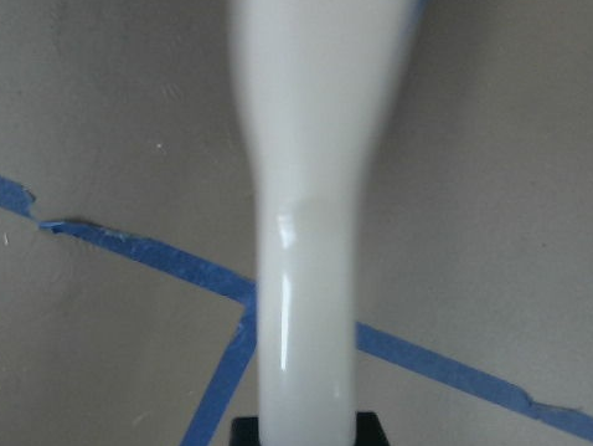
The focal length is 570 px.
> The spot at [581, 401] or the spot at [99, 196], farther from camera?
The spot at [581, 401].
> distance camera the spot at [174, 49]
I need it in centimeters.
~17.3 centimeters.
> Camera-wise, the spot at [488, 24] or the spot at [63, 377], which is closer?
The spot at [488, 24].
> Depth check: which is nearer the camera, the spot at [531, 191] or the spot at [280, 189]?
The spot at [280, 189].
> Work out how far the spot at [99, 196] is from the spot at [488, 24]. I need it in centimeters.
~13.2 centimeters.
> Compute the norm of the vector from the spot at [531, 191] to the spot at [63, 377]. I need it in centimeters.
~17.5 centimeters.
